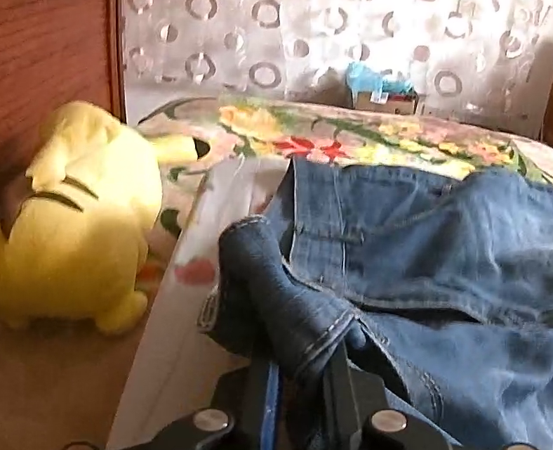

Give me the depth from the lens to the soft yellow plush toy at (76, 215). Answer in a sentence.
I'd estimate 504 mm.

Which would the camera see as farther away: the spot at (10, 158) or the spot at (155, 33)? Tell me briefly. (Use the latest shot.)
The spot at (155, 33), I'd say.

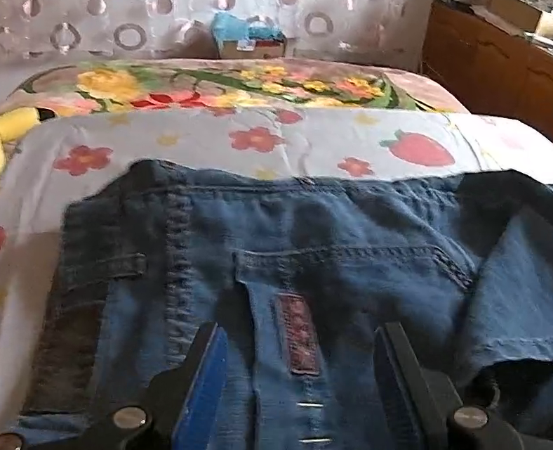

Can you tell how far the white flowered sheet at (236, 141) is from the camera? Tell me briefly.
Estimated at 422 mm.

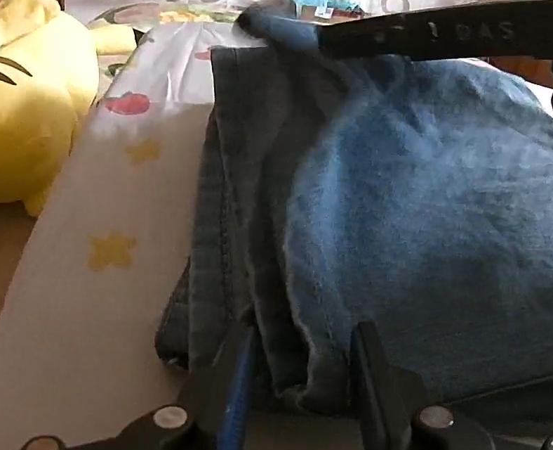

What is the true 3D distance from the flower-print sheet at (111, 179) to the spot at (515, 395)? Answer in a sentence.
I'd say 222 mm.

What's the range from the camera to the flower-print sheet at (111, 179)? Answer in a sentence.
The flower-print sheet at (111, 179) sits about 226 mm away.

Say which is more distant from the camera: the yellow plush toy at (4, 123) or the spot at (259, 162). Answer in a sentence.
I'd go with the yellow plush toy at (4, 123).

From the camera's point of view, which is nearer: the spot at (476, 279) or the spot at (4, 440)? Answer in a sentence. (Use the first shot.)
The spot at (476, 279) sits closer.

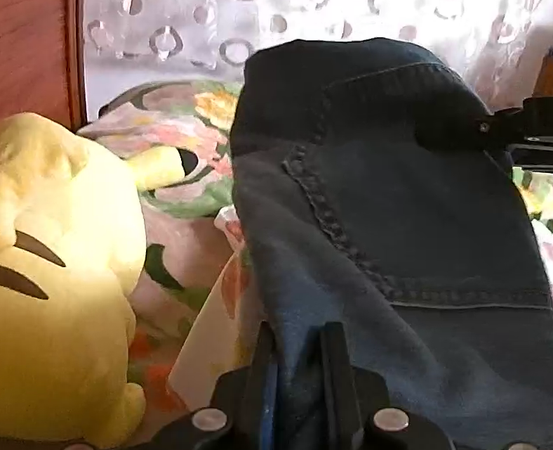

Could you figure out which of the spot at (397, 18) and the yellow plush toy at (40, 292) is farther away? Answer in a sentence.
It would be the spot at (397, 18).

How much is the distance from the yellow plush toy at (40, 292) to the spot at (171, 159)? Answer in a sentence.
They're about 338 mm apart.

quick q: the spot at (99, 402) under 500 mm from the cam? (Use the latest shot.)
yes

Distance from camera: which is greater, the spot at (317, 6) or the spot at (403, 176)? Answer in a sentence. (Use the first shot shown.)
The spot at (317, 6), it's more distant.

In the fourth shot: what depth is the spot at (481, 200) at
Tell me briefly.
Estimated at 177 mm.

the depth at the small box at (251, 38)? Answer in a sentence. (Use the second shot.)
That's 1883 mm.

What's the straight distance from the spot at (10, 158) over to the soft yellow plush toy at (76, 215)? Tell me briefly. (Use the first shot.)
Just about 347 mm.

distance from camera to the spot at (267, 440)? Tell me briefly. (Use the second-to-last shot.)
135 mm, roughly.

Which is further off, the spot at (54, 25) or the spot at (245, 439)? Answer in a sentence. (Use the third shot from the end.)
The spot at (54, 25) lies farther out.

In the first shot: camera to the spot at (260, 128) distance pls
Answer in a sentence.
It's about 1317 mm away.

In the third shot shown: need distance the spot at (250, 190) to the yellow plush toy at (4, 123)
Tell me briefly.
Around 378 mm, point to point.

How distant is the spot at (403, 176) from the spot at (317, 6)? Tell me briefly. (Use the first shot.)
Estimated: 1727 mm.

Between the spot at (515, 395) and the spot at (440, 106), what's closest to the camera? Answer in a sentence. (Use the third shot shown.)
The closer one is the spot at (515, 395).

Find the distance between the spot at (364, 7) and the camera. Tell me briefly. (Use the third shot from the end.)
1988 mm or so.

